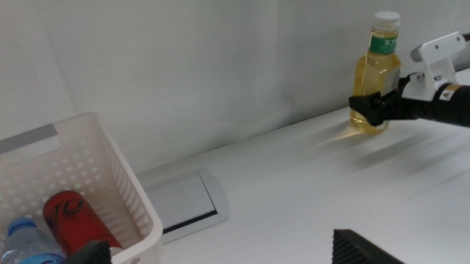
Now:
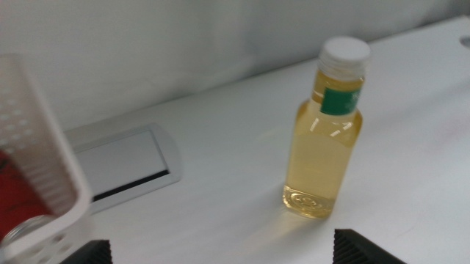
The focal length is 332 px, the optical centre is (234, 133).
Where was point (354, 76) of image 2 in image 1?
moved
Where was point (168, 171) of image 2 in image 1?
[216, 212]
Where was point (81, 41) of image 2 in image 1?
[145, 100]
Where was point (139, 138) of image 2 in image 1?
[190, 181]
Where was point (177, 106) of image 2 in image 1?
[222, 153]
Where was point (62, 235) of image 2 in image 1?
[139, 259]
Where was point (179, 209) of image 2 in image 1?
[227, 246]
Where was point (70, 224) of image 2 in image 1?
[145, 249]
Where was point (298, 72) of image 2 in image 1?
[332, 119]
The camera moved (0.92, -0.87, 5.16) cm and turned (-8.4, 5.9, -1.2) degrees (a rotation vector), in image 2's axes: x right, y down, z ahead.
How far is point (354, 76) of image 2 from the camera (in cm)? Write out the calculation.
Same point in image 1: it moved, so can't triangulate
Estimated depth: about 24.5 cm
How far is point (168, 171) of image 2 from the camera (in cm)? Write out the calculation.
Same point in image 1: (216, 212)
Lens distortion: small
Without the rotation = (216, 212) rotated by (8.4, -5.9, 1.2) degrees = (181, 162)
Parallax in x = 181 - 168 = 13 px
Pixels from centre = 181 - 234 = -53 px
Depth = (focal length * move right - pixels from centre * move ahead) / parallax = (332 * 0.92 - (-53) * 5.16) / 13 = (305.44 - (-273.48)) / 13 = 578.92 / 13 = 44.5 cm
